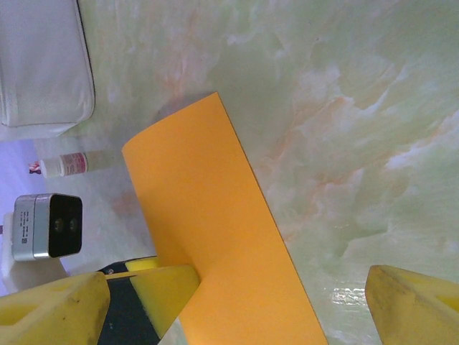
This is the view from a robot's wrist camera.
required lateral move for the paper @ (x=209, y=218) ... left
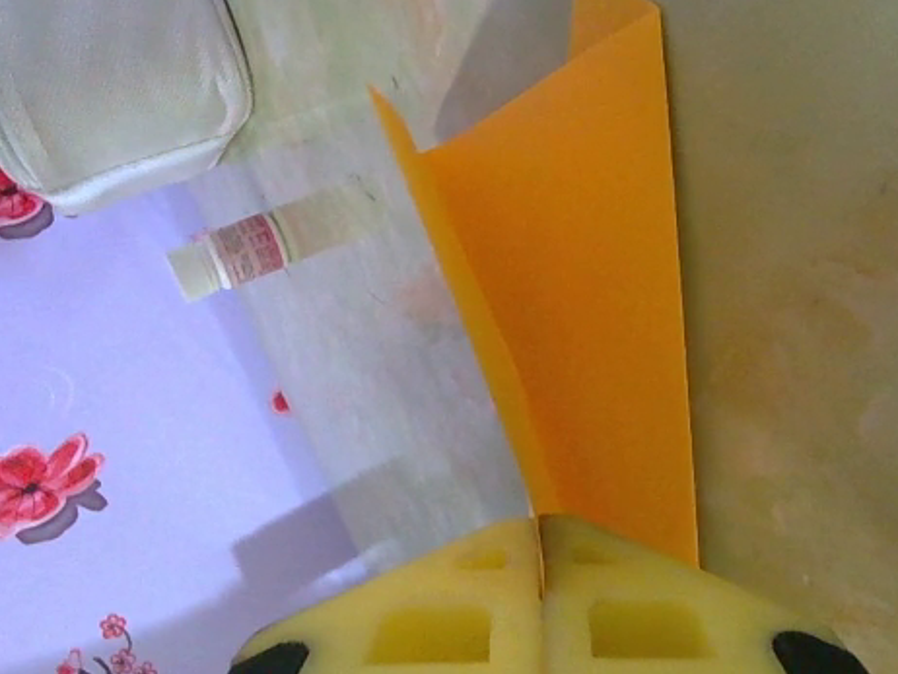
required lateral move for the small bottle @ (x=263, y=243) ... left
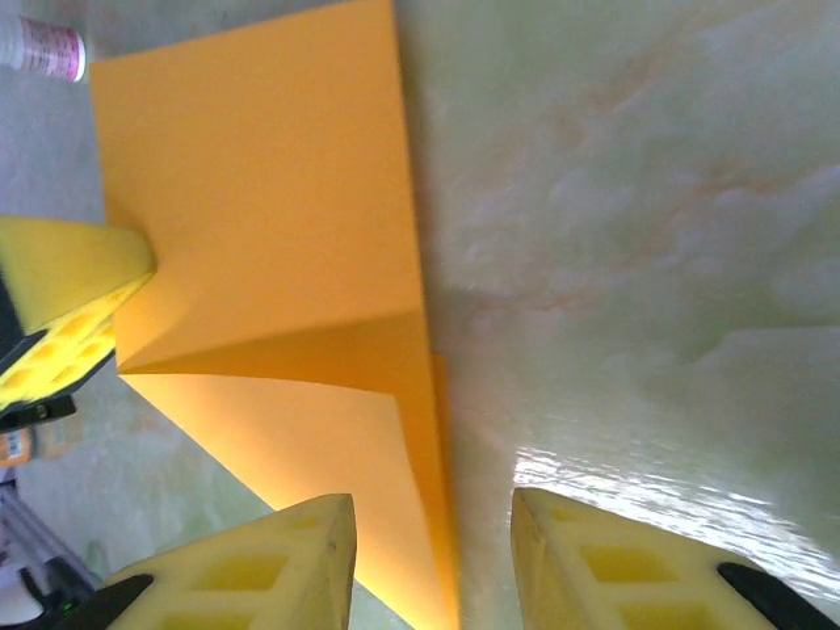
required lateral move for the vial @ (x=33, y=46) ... left
